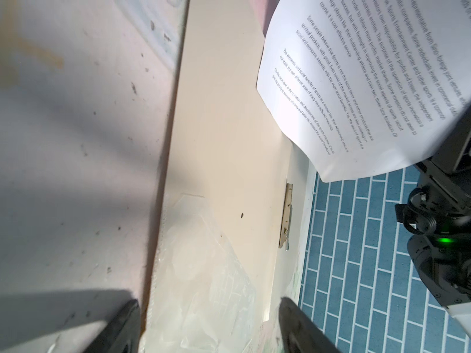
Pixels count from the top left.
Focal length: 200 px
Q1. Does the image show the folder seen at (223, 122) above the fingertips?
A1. Yes

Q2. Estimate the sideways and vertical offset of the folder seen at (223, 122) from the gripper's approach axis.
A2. Right by 1.3 centimeters / up by 6.5 centimeters

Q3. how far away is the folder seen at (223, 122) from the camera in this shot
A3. 14.3 centimeters

